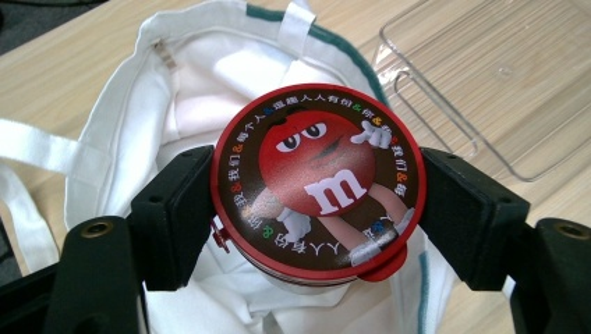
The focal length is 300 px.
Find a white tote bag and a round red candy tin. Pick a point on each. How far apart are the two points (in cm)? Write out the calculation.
White tote bag: pixel (226, 50), depth ~ 27.3 cm
Round red candy tin: pixel (318, 187), depth ~ 8.6 cm
Difference across the image ~ 13.1 cm
Depth difference = 27.3 - 8.6 = 18.7 cm
Distance = sqrt(difference across the image**2 + depth difference**2) = sqrt(13.1**2 + 18.7**2) = 22.8 cm
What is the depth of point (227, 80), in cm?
27.4
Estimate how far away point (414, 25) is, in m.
0.33
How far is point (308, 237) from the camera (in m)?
0.08
